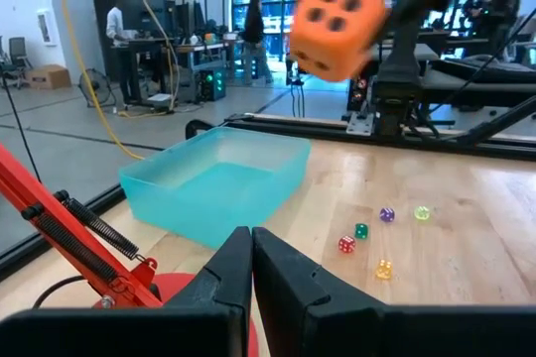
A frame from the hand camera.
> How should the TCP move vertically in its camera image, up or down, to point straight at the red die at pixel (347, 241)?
down
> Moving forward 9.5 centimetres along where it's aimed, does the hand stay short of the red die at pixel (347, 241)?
yes
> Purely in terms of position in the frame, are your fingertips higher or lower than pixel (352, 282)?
higher
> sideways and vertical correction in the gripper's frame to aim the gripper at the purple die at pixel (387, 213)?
right: 20.4 centimetres, down: 12.4 centimetres
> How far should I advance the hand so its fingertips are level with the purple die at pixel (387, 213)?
about 27.8 centimetres
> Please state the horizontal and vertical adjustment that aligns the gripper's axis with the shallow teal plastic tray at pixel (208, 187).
left: 3.1 centimetres, down: 13.2 centimetres
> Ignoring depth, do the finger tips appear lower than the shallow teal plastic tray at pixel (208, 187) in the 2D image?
yes
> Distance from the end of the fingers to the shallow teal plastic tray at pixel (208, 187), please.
about 41.3 centimetres
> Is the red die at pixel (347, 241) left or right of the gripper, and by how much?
right: 13.2 centimetres
